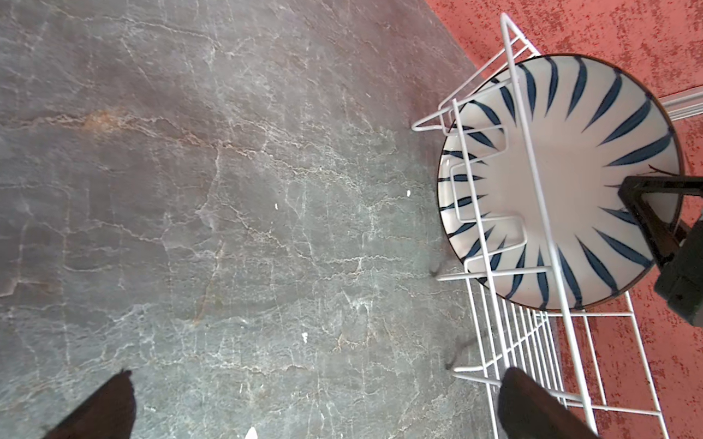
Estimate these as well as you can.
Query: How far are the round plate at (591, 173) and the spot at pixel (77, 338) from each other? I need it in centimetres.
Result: 34.8 cm
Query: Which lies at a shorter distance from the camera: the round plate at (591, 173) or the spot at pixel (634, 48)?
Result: the round plate at (591, 173)
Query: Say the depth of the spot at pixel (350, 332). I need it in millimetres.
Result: 276 mm
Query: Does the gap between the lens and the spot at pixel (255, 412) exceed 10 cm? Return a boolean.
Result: true
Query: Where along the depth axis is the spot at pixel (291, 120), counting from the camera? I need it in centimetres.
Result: 26.0 cm
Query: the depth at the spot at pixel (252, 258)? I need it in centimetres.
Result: 22.0 cm
